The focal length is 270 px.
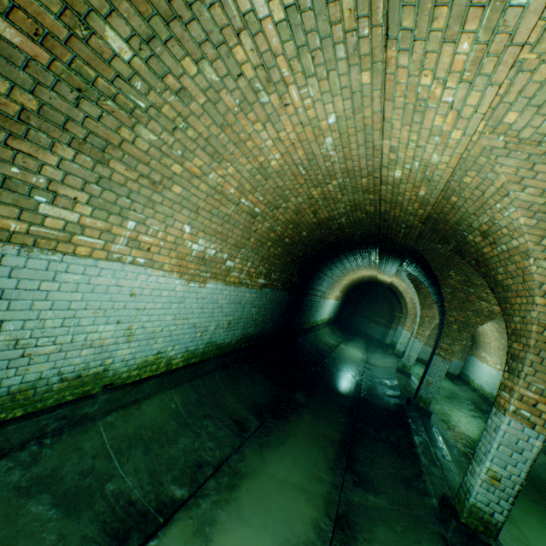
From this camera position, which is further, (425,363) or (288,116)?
(425,363)

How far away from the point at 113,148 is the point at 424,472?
272 inches

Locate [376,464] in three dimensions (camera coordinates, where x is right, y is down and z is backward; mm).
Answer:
(2004, 3702, -5277)

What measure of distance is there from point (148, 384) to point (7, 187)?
3056mm

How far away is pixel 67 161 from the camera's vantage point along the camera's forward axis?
2086 millimetres

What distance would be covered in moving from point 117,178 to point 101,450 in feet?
9.65

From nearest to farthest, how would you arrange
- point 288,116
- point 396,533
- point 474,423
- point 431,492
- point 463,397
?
point 288,116, point 396,533, point 431,492, point 474,423, point 463,397

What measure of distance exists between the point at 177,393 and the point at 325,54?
479cm

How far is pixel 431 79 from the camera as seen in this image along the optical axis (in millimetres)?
2082

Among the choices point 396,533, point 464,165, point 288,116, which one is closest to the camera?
point 288,116

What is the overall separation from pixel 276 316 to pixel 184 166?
20.3 feet

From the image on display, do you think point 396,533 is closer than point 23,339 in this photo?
No

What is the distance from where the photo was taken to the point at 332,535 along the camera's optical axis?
3.51 meters

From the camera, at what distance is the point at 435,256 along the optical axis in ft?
23.5

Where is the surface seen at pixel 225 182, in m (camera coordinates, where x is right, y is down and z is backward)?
(-0.60, -1.15, -3.46)

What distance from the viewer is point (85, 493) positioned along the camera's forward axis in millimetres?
2674

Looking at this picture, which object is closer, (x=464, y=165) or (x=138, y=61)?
(x=138, y=61)

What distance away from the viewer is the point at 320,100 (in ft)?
8.89

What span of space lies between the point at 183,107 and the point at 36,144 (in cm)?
113

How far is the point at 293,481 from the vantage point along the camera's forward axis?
4.21 metres

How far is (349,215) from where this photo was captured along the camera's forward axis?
6.12 meters

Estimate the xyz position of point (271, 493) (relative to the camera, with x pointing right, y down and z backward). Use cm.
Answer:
(-2, 310, -383)

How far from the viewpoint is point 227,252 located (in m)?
4.55
